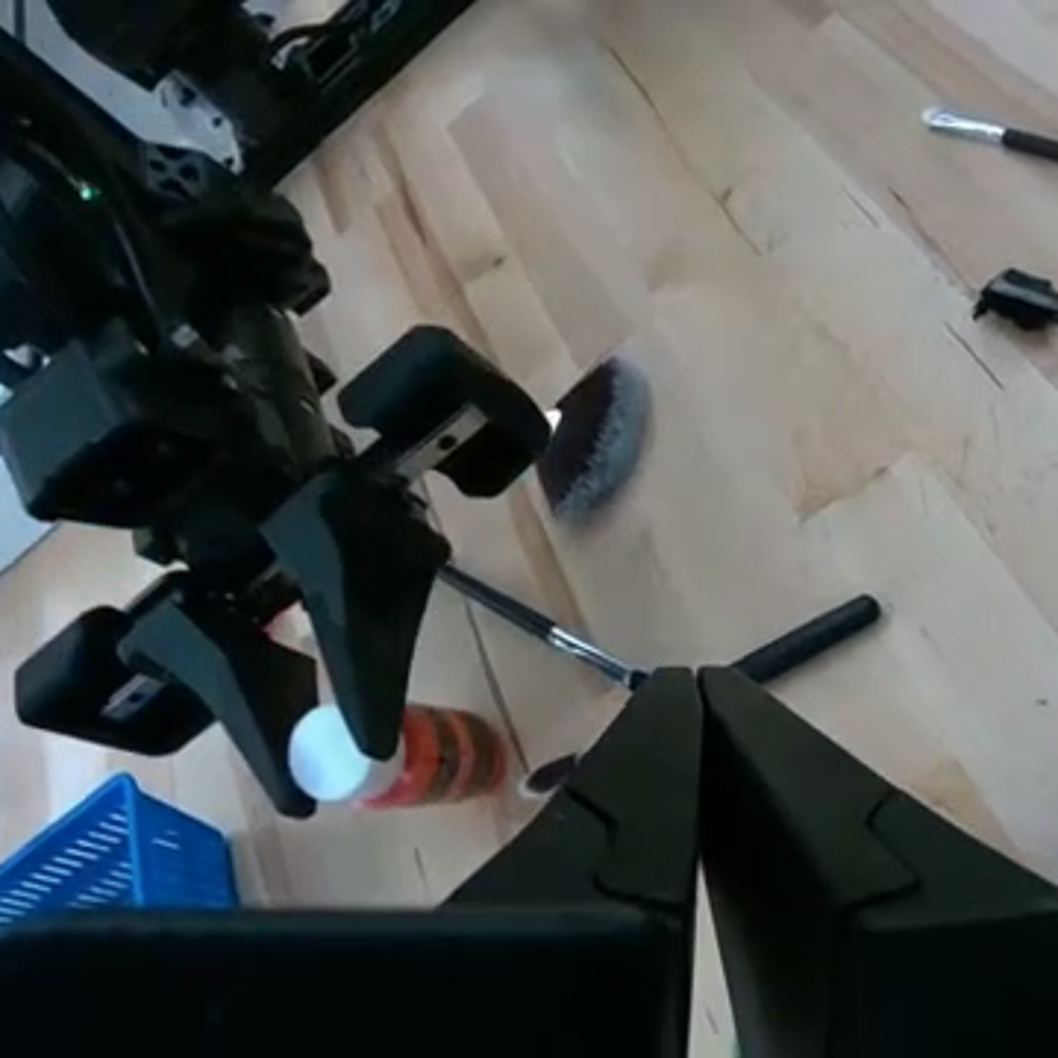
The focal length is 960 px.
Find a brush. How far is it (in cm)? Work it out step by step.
Position in the image: (598, 421)
Opposite edges: (575, 520), (610, 360)
Size in the image = sqrt((610 - 575)**2 + (520 - 360)**2) = 164 px
Physical size ~ 6.7 cm
Distance from the camera = focal length * physical size / size in the image = 960 * 6.7 / 164 = 39.2 cm
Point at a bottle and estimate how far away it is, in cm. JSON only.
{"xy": [442, 768], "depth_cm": 31.5}
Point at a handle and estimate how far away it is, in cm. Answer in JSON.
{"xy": [841, 621], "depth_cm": 30.1}
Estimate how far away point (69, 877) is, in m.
0.400
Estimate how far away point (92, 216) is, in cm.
29.1
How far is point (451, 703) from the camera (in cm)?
37.6
